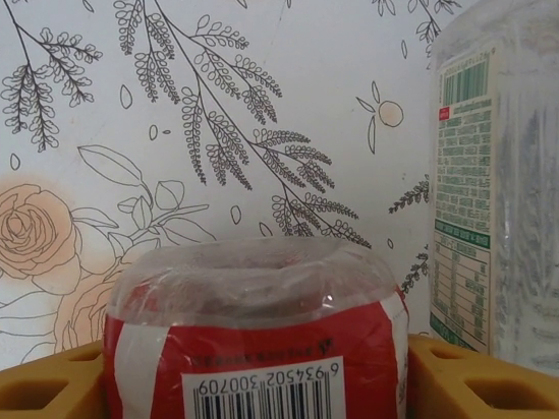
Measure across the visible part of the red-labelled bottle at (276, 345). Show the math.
True size ≈ 5.3 cm
Opposite edges: (104, 345), (407, 345)
Apparent size = 407 - 104 = 303 px
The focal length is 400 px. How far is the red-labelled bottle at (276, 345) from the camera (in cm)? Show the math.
Depth = focal length × true size / apparent size = 400 × 5.3 / 303 = 7.0 cm
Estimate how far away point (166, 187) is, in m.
0.12
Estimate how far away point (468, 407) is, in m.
0.06
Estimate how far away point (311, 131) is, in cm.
12.4
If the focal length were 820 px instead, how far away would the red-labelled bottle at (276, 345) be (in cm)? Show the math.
Depth = focal length × true size / apparent size = 820 × 5.3 / 303 = 14.3 cm
